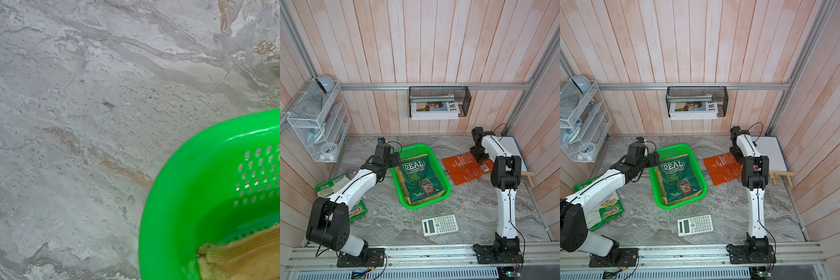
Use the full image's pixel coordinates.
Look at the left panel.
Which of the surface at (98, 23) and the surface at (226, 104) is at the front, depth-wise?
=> The surface at (226, 104)
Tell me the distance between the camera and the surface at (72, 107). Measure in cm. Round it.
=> Approx. 32 centimetres
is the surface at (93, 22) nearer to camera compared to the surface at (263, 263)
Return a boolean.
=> False
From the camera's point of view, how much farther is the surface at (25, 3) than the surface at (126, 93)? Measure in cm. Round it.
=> Approx. 5 centimetres
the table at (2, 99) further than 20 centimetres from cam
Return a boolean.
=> True
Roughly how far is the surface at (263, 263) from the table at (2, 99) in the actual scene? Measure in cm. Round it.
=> Approx. 25 centimetres
